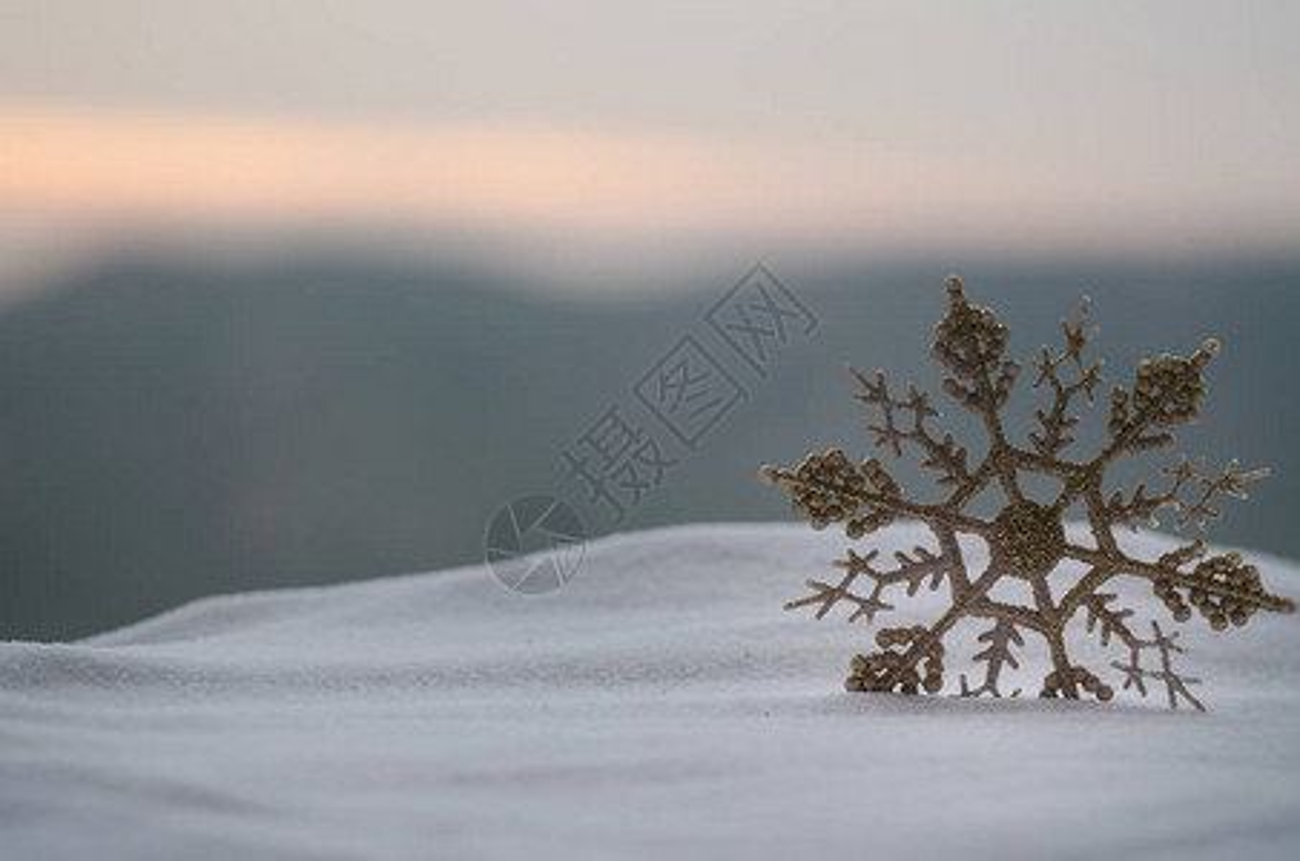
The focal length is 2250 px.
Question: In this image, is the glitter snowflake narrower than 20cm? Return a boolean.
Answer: true

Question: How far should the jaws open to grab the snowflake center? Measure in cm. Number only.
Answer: 1.3

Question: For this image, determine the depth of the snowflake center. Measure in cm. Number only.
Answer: 41.4

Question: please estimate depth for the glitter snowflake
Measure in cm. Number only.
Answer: 41.6

